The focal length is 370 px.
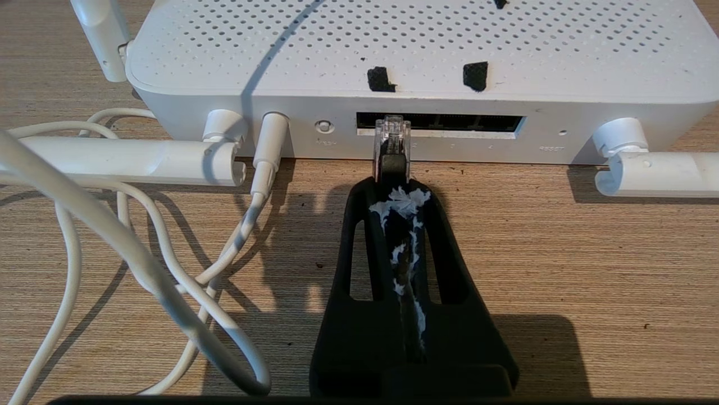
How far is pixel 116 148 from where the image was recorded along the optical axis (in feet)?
0.377

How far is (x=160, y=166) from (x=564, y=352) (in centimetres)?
13.5

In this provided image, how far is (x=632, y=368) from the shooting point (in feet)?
0.346

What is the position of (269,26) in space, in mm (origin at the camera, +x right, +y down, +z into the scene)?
(-31, -62, 126)

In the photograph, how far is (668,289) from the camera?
0.381 feet

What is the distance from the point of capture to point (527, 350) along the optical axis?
0.109m

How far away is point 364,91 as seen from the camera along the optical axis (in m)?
0.113

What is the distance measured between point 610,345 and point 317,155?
114 millimetres

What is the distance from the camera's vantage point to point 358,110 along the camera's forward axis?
0.118m

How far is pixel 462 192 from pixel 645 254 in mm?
64

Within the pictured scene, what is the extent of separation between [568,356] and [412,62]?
4.00 inches

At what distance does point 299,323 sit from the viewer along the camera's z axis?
4.50 inches

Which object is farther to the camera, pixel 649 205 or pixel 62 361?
pixel 649 205

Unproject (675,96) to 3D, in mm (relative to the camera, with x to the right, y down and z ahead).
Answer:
(96, -34, 110)

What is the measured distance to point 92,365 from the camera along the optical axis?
0.359 feet

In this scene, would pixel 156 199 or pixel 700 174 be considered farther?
pixel 156 199

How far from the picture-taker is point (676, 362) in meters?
0.106

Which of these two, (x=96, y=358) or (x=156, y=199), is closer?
(x=96, y=358)

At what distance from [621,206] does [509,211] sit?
0.134 feet

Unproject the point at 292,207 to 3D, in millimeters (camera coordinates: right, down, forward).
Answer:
(-25, 0, 134)

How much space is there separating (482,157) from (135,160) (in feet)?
0.385
